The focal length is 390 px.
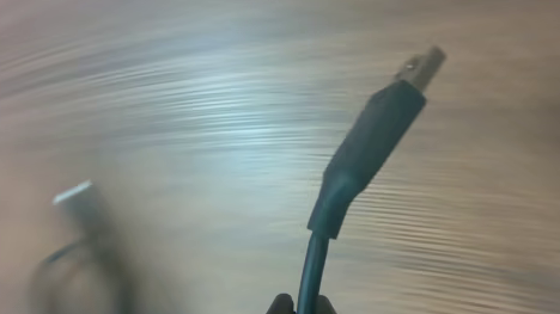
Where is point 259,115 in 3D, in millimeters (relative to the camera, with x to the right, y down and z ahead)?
(-10, -20, 188)

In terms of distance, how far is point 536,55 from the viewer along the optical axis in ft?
0.426

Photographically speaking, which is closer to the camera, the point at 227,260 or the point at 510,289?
the point at 510,289

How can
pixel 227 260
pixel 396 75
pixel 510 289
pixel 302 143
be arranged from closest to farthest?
pixel 510 289 < pixel 396 75 < pixel 302 143 < pixel 227 260

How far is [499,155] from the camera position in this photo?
13.5cm

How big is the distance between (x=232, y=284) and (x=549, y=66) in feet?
0.543

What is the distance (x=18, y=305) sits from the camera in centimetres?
29.6

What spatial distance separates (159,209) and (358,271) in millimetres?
118

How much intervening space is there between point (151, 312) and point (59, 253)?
9.1cm

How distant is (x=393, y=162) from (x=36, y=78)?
0.837ft

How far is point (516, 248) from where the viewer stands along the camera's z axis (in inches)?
5.22

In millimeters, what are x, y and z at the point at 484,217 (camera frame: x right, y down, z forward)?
(75, 23, 138)

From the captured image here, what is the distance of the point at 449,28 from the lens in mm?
144

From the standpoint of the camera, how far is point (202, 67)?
0.672 ft

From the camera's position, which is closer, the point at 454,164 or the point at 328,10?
the point at 454,164

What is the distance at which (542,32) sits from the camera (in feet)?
0.423

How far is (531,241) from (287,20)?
13.5 centimetres

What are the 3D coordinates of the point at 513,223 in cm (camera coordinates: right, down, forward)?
(8.4, 2.4, 13.3)

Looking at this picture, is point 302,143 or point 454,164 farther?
point 302,143

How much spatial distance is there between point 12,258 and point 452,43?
0.330m

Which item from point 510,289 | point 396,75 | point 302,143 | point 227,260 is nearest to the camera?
point 510,289

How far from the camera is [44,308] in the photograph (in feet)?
0.916

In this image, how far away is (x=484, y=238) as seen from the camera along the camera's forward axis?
0.138 m
